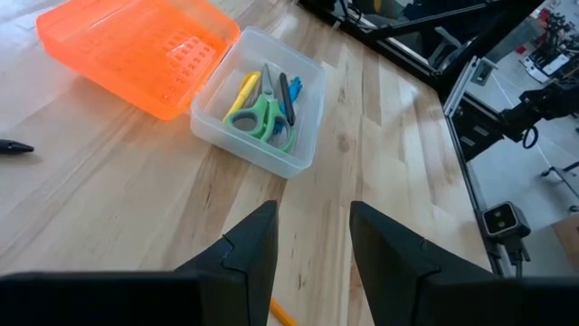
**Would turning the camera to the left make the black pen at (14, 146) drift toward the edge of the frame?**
No.

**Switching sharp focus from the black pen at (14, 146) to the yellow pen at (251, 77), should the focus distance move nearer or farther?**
Farther.

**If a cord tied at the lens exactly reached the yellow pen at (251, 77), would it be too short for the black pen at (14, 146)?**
No.

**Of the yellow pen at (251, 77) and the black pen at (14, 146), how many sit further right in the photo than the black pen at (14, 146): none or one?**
One.

